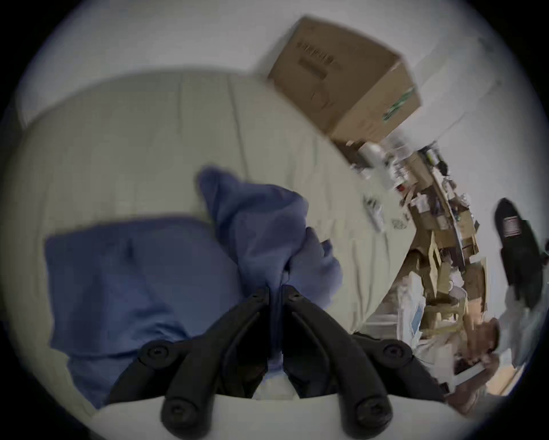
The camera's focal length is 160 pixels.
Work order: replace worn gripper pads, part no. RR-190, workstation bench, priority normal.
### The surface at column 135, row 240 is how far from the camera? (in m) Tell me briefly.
Roughly 0.181 meters from the viewpoint.

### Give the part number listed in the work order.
RR-190

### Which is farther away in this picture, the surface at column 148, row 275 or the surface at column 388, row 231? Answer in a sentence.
The more distant is the surface at column 388, row 231.

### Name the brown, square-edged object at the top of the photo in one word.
box

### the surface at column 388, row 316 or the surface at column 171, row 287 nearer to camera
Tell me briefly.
The surface at column 171, row 287, it seems.

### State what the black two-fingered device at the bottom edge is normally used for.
gripping and picking up objects

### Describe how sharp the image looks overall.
somewhat blurry

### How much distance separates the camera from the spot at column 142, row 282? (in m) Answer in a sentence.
It's 0.171 meters away.

